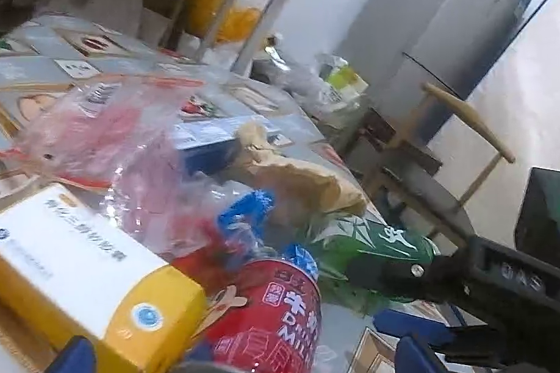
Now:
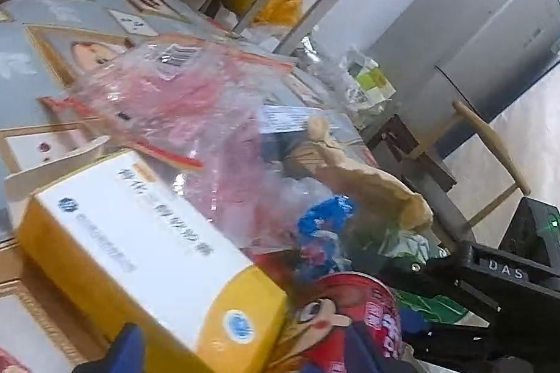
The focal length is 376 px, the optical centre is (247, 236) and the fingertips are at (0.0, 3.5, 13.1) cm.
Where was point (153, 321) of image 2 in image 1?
[67, 317]
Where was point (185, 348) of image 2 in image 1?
[96, 338]
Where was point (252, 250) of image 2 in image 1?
[174, 252]
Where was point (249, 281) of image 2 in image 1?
[160, 278]
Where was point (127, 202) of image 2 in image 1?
[53, 226]
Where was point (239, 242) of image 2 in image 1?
[159, 246]
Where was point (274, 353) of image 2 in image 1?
[185, 338]
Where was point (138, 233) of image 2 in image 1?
[60, 249]
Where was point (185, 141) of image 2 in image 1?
[101, 168]
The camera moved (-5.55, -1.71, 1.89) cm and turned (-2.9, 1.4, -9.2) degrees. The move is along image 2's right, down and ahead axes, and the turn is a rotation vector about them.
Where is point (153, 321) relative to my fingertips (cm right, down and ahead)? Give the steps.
Same point in image 1: (67, 317)
Lens distortion: too large to triangulate
Estimated depth ≈ 13.9 cm
Right of the camera ≈ -3.6 cm
Down from the camera ≈ 3.3 cm
From the fingertips = (right, down, depth) - fingertips = (-3.6, 3.3, 13.9) - (0.0, 3.5, 13.1) = (-3.6, -0.2, 0.8) cm
Between the fingers? maybe
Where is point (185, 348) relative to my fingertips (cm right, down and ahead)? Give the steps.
Same point in image 1: (96, 338)
Lens distortion: too large to triangulate
Estimated depth ≈ 13.9 cm
Right of the camera ≈ -2.4 cm
Down from the camera ≈ 4.3 cm
From the fingertips = (right, down, depth) - fingertips = (-2.4, 4.3, 13.9) - (0.0, 3.5, 13.1) = (-2.4, 0.8, 0.8) cm
Between the fingers? maybe
